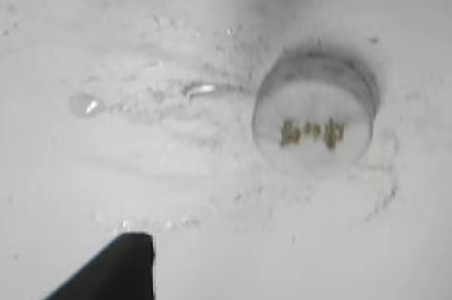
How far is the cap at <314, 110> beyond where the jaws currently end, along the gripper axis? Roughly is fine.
2 inches in the pointing direction.
